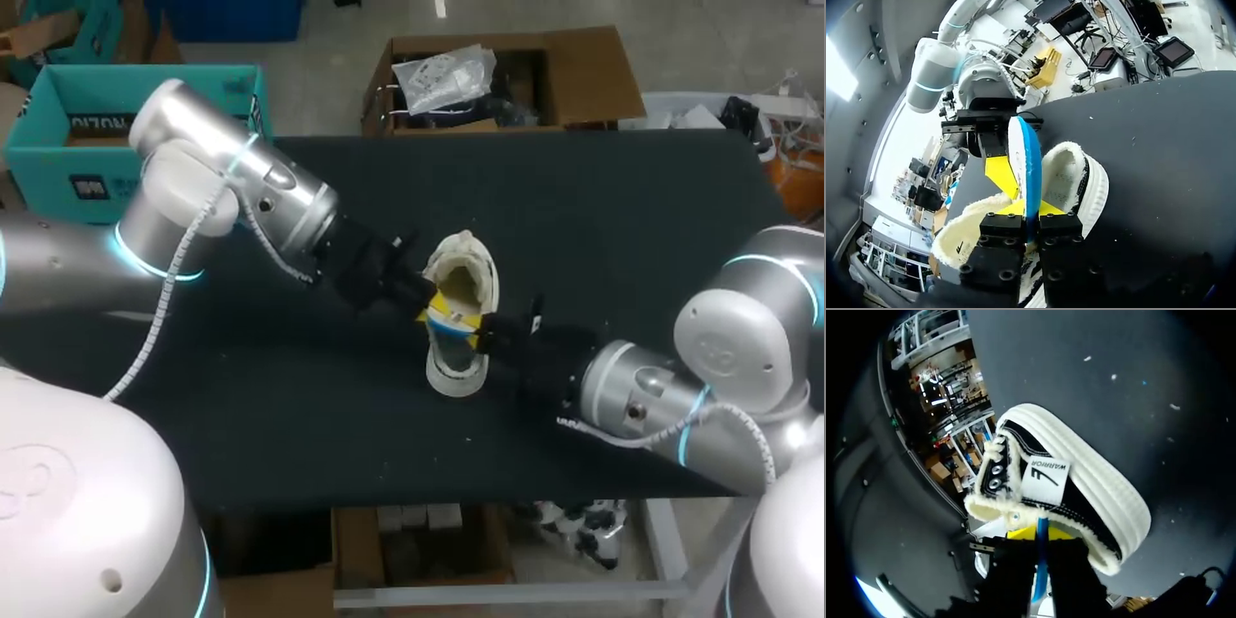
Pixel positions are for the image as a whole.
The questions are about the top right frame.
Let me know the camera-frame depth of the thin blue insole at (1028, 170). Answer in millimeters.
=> I'd estimate 87 mm.
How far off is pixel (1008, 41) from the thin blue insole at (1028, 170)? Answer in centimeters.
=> I get 646.6 cm.
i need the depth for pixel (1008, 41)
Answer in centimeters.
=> Looks like 465.4 cm.
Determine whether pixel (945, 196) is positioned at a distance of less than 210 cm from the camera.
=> Yes
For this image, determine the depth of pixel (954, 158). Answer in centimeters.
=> The depth is 154.5 cm.
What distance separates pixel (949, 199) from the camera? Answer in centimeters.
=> Looks like 120.4 cm.
